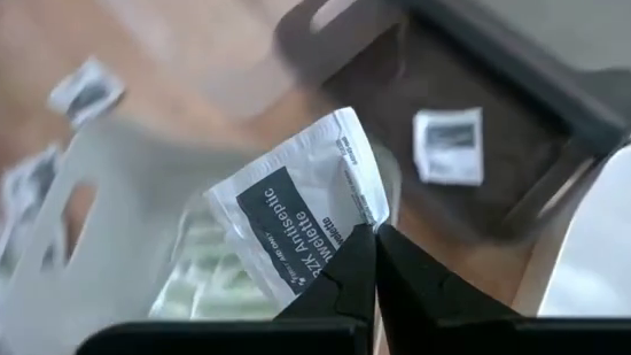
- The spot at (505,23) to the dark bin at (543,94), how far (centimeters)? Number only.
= 5.6
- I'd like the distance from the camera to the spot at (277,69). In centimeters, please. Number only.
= 32.0
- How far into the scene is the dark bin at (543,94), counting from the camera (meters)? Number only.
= 0.250
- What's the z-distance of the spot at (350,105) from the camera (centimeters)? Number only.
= 29.8
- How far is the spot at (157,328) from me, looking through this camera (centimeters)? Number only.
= 3.6
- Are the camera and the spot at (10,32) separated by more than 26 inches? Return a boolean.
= false
